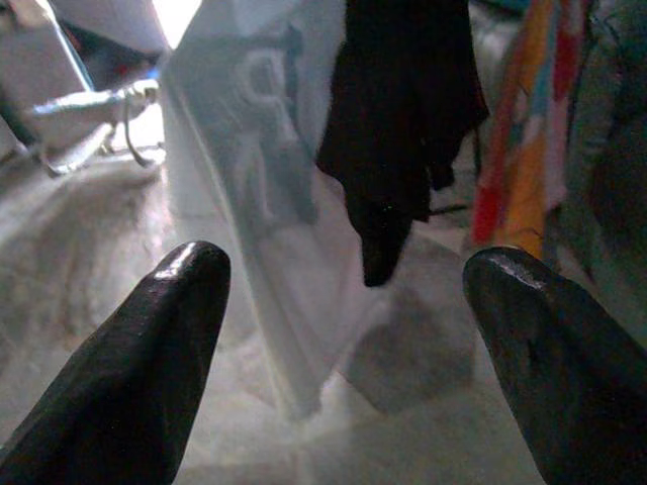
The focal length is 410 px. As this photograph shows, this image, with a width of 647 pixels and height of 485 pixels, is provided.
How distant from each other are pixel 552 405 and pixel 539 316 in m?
0.015

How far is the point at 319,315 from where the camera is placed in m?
0.716

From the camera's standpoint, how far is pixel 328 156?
0.535 m

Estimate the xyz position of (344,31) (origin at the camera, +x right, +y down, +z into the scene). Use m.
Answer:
(0.021, -0.255, 0.498)

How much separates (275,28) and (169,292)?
51.5cm

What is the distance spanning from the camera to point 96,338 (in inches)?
2.51

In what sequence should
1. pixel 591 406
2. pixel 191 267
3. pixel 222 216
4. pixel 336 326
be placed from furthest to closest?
pixel 336 326 > pixel 222 216 > pixel 191 267 > pixel 591 406

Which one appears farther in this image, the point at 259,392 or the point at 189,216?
the point at 259,392

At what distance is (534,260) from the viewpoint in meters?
0.083

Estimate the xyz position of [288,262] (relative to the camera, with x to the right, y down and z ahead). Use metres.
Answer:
(-0.059, 0.032, 0.626)

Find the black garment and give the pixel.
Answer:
(404, 121)

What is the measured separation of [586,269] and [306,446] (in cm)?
71.2

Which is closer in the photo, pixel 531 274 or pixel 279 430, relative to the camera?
pixel 531 274

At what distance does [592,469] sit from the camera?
0.060 metres

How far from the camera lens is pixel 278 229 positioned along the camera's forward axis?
0.596 metres

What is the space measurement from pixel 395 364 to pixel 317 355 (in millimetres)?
246

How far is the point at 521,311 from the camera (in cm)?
7.5

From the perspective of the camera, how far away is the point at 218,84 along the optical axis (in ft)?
1.607
